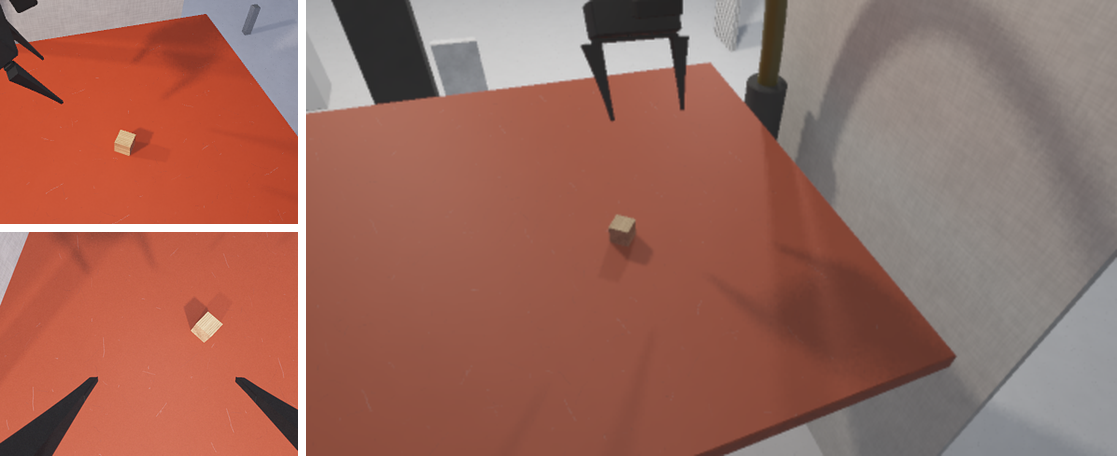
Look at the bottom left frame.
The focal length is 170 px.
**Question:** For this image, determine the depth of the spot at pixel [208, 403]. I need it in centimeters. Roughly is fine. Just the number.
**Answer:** 27

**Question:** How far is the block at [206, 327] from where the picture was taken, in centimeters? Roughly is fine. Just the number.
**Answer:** 27

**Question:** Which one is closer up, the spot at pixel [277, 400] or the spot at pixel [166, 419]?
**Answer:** spot at pixel [277, 400]

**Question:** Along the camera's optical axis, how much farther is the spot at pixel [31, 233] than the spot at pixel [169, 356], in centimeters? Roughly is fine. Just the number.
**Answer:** 6

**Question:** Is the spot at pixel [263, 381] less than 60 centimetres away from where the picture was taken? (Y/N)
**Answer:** Y.

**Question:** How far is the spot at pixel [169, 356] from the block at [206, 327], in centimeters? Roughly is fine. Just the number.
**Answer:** 7

